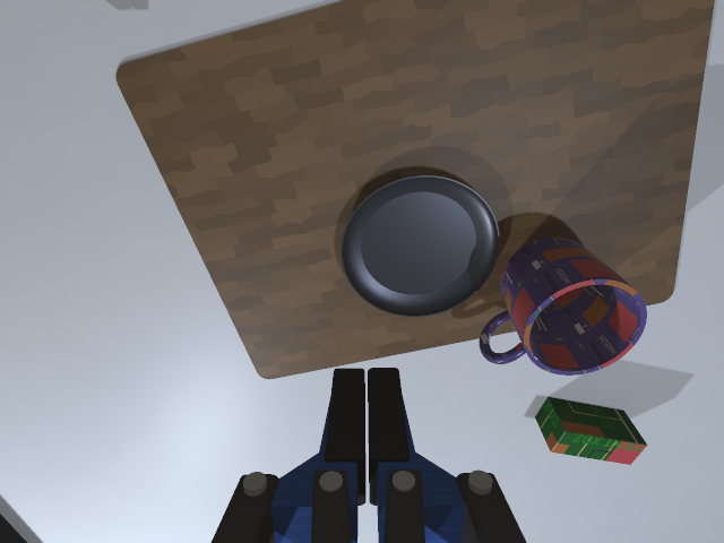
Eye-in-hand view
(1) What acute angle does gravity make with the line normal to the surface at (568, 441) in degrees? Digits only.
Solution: 0
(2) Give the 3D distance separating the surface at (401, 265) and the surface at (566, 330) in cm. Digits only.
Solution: 17.3
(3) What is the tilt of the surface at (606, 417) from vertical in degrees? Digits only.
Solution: 0
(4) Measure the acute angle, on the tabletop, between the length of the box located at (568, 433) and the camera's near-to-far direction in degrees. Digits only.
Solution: 74
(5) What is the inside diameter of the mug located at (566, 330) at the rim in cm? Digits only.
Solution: 9.0
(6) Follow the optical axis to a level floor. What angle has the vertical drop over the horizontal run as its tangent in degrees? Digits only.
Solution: 60
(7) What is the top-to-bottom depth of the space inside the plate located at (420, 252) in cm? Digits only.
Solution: 1.2
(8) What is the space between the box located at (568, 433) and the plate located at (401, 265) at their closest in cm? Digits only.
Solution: 19.1
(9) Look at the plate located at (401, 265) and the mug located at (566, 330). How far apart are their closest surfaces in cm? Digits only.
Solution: 1.5
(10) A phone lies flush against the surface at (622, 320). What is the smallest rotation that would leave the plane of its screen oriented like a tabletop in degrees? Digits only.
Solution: 88
